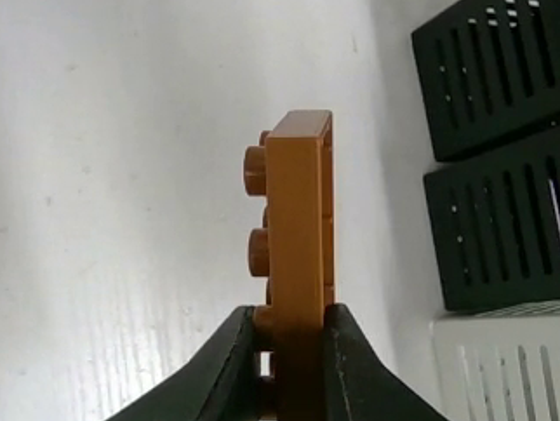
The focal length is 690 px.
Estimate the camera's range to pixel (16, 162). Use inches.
about 11.0 inches
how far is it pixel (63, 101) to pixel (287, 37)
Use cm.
about 11.7 centimetres
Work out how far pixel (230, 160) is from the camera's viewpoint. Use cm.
about 32.1 centimetres
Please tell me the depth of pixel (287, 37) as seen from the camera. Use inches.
about 13.7 inches
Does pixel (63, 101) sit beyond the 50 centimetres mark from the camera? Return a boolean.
false
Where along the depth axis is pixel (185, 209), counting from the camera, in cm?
about 30.7 centimetres
